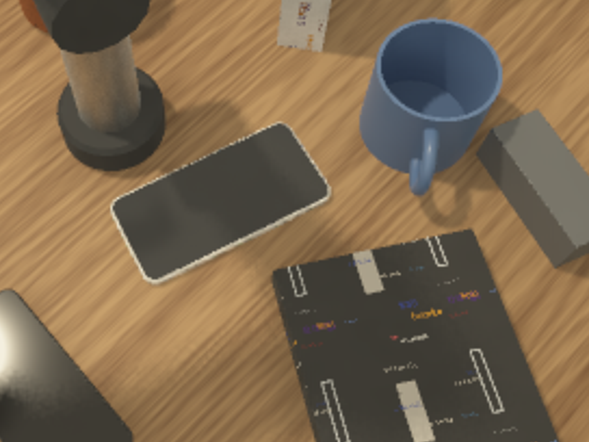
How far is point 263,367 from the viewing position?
0.600m

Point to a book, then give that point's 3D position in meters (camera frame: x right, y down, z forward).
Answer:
(427, 419), at (0.083, 0.127, 0.573)

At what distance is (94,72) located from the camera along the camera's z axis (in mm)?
544

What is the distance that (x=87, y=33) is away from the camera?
484 mm

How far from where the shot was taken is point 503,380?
23.12 inches

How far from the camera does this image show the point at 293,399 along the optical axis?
1.947ft

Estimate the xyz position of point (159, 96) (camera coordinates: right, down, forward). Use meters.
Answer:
(-0.105, -0.098, 0.640)

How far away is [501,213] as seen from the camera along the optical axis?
661 mm

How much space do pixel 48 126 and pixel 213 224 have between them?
0.163 metres

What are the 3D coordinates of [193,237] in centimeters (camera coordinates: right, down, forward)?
(-7.6, 1.2, 62.4)

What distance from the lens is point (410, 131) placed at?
61.2cm

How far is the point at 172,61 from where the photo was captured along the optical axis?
0.692 meters
